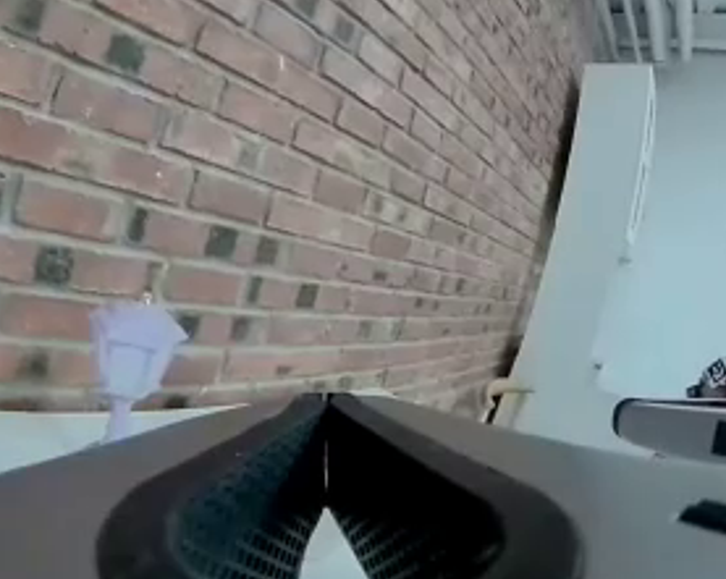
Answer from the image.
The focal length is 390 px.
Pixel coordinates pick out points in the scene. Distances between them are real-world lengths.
Give me the direct distance from pixel (19, 423) to pixel (501, 129). Reply in plain English.
Taking depth into account, pixel (19, 423) and pixel (501, 129) are 115.4cm apart.
pixel (19, 423) vs pixel (391, 551), which is further away
Reply in plain English.
When pixel (19, 423) and pixel (391, 551) are compared by camera distance, the farther is pixel (19, 423).
Where along the depth axis is pixel (501, 129), counting from the camera? Reply in plain English.
The depth at pixel (501, 129) is 99.8cm.
How far away does pixel (423, 441) sit from the point where this was shot? Reply in plain English.
Pixel (423, 441) sits 9.3cm from the camera.
